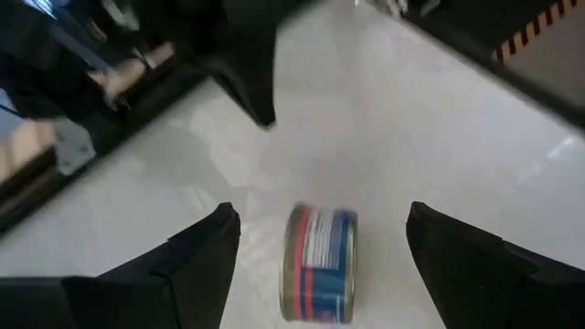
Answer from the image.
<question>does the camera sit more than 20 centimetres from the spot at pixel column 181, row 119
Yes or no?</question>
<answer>yes</answer>
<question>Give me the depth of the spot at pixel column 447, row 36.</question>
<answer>Its depth is about 31 centimetres.</answer>
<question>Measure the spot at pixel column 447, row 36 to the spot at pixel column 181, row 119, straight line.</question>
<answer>The distance is about 32 centimetres.</answer>
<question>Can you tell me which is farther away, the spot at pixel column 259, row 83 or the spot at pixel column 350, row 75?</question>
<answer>The spot at pixel column 350, row 75 is the more distant one.</answer>
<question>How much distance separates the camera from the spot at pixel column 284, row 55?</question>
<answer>The spot at pixel column 284, row 55 sits about 36 centimetres away.</answer>
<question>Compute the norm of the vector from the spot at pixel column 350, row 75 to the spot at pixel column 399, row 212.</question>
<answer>About 16 centimetres apart.</answer>
